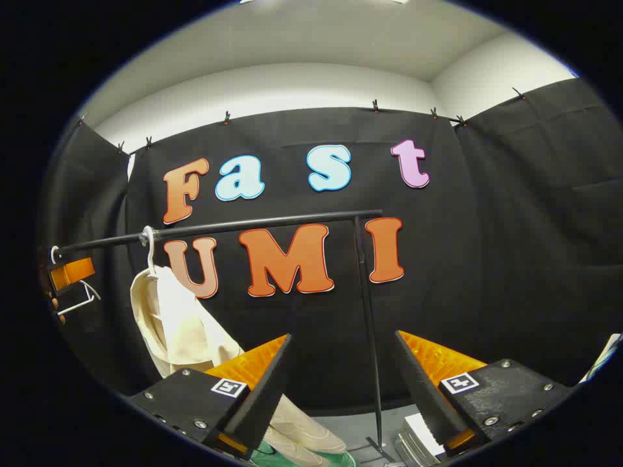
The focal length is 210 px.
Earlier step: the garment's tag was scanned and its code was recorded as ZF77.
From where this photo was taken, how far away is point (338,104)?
1.056 m
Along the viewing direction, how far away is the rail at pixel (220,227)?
0.354 m
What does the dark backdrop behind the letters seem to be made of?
It seems to be made of black fabric.
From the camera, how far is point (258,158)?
0.956 m
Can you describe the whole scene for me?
A two-fingered gripper points toward a dark rail with a pale garment hanging from it on a white hanger. Behind it, a black backdrop is decorated with colourful letters spelling "Fast UMI". White wall and ceiling show above the backdrop.
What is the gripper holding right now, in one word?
Nothing
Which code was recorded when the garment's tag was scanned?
The recorded code was ZF77.
